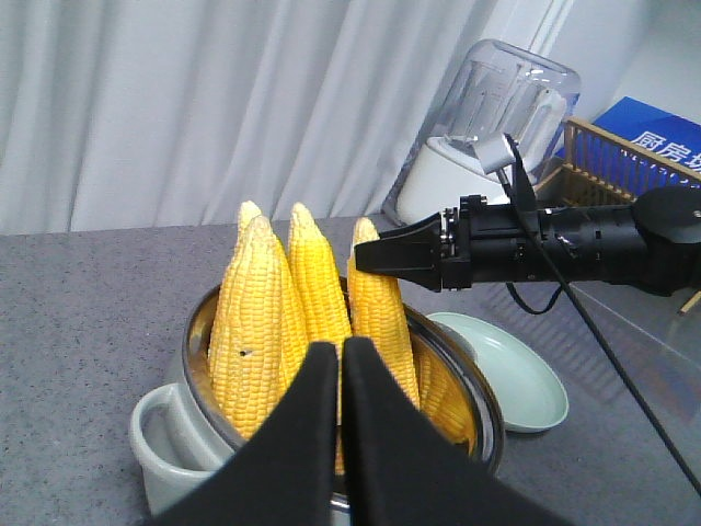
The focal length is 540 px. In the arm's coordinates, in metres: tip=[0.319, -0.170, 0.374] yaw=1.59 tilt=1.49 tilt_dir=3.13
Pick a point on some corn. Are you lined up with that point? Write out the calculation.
Corn: pixel (244, 373)
Spot straight below the gripper: below the image
Error right in the image: about 0.000 m
Error up in the image: about 0.190 m
Image right, in the arm's axes = (cos(yaw), sin(yaw)) = (cos(1.59), sin(1.59)) = (-0.019, 1.000)
Image up, in the arm's axes = (-sin(yaw), cos(yaw)) = (-1.000, -0.019)
Move = error right * image right + error up * image up = 0.000 * (-0.019, 1.000) + 0.190 * (-1.000, -0.019) = (-0.190, -0.004) m
New position = tip + move = (0.319, -0.170) + (-0.190, -0.004) = (0.129, -0.174) m
Length of the move = sqrt((-0.190)^2 + (-0.004)^2) = 0.190 m
Lined up (within 0.02 m)? 0.190 >= 0.02, so no
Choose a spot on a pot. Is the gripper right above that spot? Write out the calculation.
Pot: pixel (183, 438)
Spot straight below the gripper: below the image
Error right in the image: about -0.025 m
Error up in the image: about 0.142 m
Image right, in the arm's axes = (cos(yaw), sin(yaw)) = (cos(1.59), sin(1.59)) = (-0.019, 1.000)
Image up, in the arm's axes = (-sin(yaw), cos(yaw)) = (-1.000, -0.019)
Move = error right * image right + error up * image up = -0.025 * (-0.019, 1.000) + 0.142 * (-1.000, -0.019) = (-0.142, -0.028) m
New position = tip + move = (0.319, -0.170) + (-0.142, -0.028) = (0.177, -0.198) m
Length of the move = sqrt((-0.142)^2 + (-0.028)^2) = 0.145 m
Lined up (within 0.02 m)? 0.145 >= 0.02, so no
